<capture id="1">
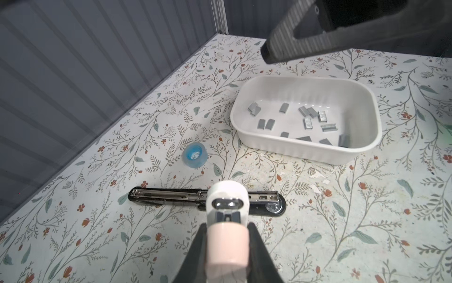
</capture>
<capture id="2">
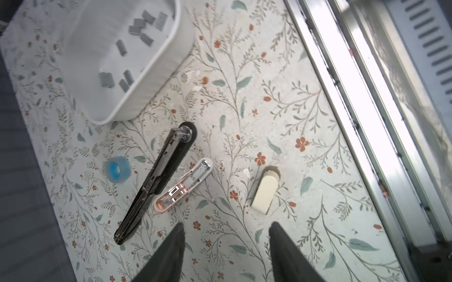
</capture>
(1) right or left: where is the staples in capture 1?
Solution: right
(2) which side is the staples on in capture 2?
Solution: left
